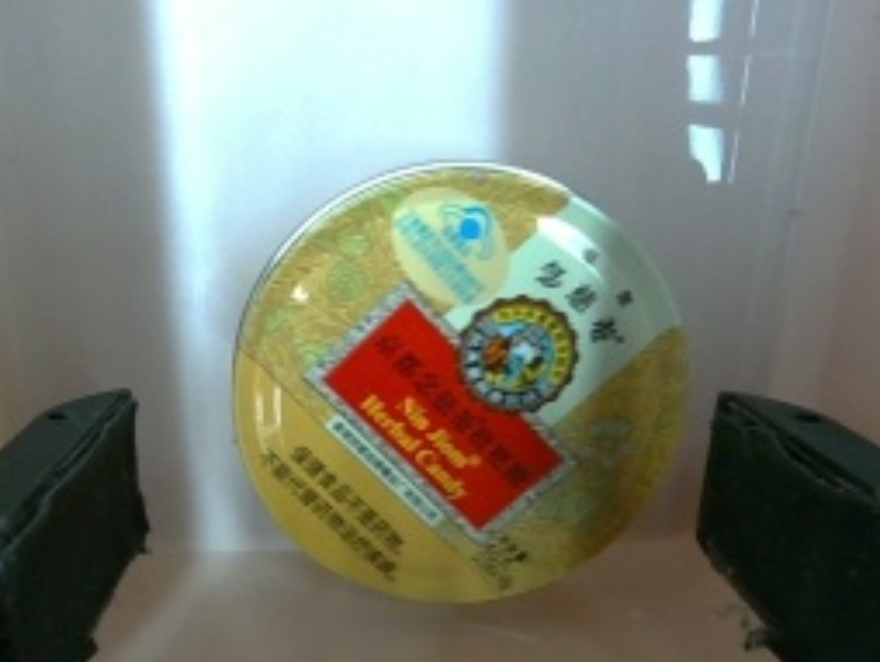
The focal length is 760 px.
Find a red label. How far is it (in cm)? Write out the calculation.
Position in the image: (483, 459)
Edge pixels: (364, 338), (521, 495)
Size in the image = sqrt((521 - 364)^2 + (495 - 338)^2) = 222 px
Actual size ≈ 3.5 cm
Depth = focal length * actual size / size in the image = 760 * 3.5 / 222 = 12.0 cm
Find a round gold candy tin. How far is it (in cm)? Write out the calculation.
Position in the image: (462, 341)
Edge pixels: (237, 382), (684, 382)
Size in the image = 684 - 237 = 447 px
Actual size ≈ 6.6 cm
Depth = focal length * actual size / size in the image = 760 * 6.6 / 447 = 11.2 cm
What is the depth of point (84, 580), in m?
0.078
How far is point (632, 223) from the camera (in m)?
0.131
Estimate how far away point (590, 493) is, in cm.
11.7
